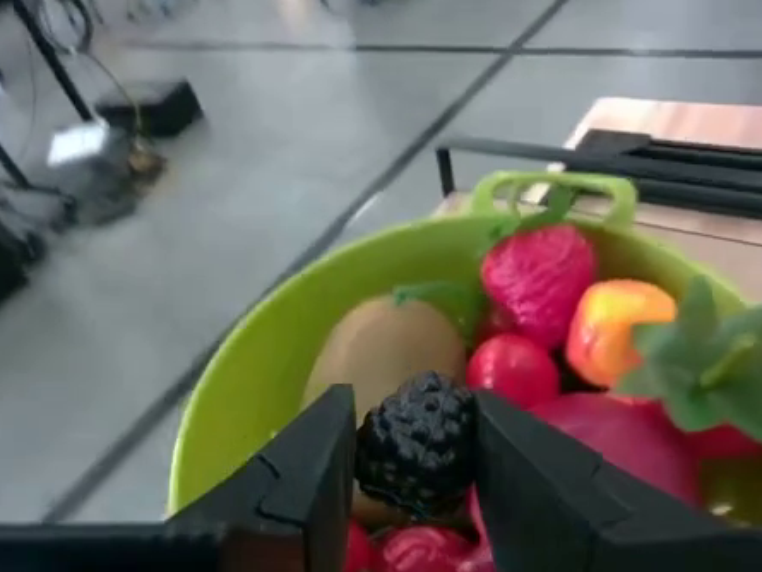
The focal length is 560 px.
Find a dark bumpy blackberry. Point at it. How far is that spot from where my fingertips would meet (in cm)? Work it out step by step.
Where the fingertips would meet: pixel (412, 410), depth ≈ 11.0 cm
Dark bumpy blackberry: pixel (415, 435), depth ≈ 9.9 cm
Forward = object depth − fingertip depth = 9.9 − 11.0 = -1.1 cm
Right of the fingertips ≈ 0.0 cm
Down from the fingertips ≈ 0.3 cm
Distance = √(forward² + right² + down²) = √((-1.1)² + 0.0² + 0.3²) = 1.1 cm
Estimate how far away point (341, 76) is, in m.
3.124
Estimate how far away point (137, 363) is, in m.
1.868
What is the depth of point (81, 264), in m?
2.406
